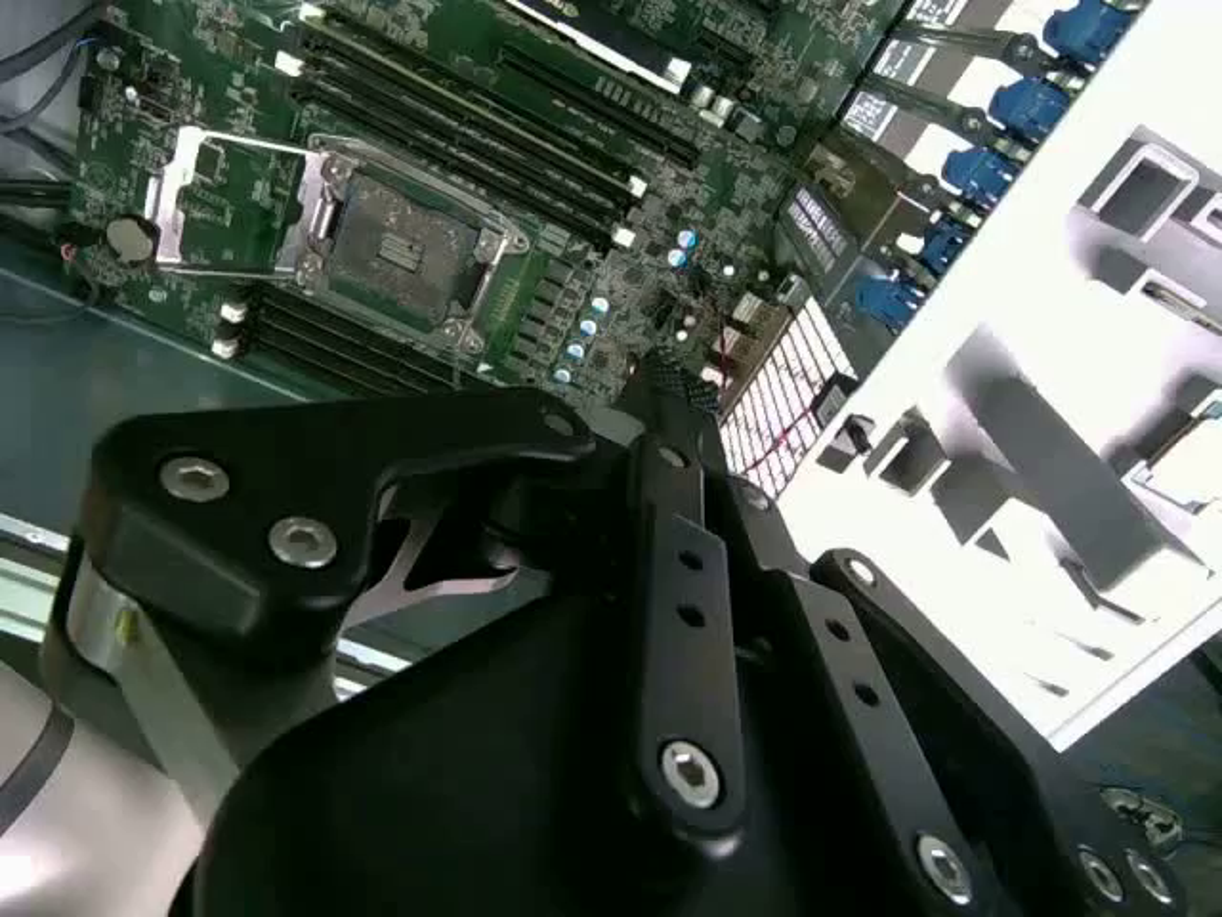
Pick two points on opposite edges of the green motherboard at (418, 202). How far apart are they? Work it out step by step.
Physical span: about 31.8 cm
Opposite edges: (73, 202), (781, 202)
Apparent span = 781 - 73 = 708 px
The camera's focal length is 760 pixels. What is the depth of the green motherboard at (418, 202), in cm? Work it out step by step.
Depth = focal length * physical span / apparent span = 760 * 31.8 / 708 = 34.1 cm
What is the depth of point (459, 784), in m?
0.061
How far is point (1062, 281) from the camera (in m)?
0.357
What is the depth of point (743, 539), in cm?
11.3
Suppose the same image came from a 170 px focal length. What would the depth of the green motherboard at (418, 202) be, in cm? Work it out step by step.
Depth = focal length * physical span / apparent span = 170 * 31.8 / 708 = 7.6 cm
